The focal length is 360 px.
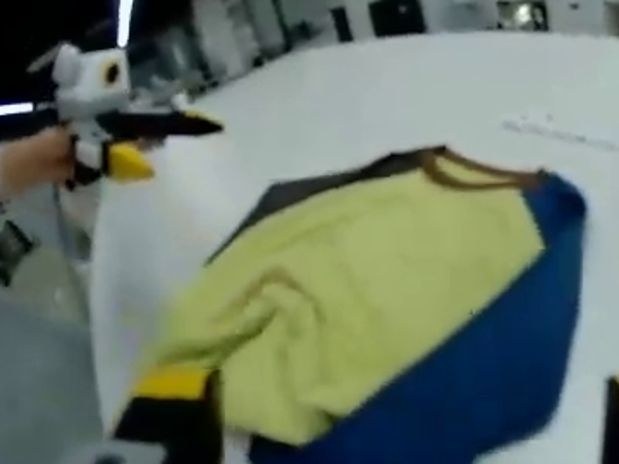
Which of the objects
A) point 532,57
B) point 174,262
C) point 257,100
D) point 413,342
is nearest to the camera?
point 413,342

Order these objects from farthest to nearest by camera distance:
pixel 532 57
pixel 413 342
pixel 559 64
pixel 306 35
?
pixel 306 35, pixel 532 57, pixel 559 64, pixel 413 342

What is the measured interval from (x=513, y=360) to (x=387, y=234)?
0.166m

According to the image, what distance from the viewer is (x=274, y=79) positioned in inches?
50.40

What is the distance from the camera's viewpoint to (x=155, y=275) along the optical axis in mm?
436

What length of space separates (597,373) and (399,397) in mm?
117

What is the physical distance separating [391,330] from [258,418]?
4.06 inches

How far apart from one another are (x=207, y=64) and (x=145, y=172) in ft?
18.456

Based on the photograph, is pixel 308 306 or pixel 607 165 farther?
pixel 607 165

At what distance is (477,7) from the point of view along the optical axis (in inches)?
86.61

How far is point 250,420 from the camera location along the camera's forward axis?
20.5 centimetres

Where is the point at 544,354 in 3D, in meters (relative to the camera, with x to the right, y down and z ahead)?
(0.123, 0.071, 0.159)

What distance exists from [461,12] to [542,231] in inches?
112.42

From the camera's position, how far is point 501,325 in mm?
181

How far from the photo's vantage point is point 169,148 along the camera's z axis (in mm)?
998

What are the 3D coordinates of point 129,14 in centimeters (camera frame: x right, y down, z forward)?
(-294.3, -304.5, 422.0)

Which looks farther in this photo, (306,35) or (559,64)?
(306,35)

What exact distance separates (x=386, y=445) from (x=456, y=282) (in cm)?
12.9

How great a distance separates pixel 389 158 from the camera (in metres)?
0.421

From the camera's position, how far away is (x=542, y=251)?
8.24 inches

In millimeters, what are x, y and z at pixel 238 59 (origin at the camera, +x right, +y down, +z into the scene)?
(-1262, -2649, 5190)

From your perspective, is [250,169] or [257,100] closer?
[250,169]

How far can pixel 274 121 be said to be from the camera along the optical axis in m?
0.783
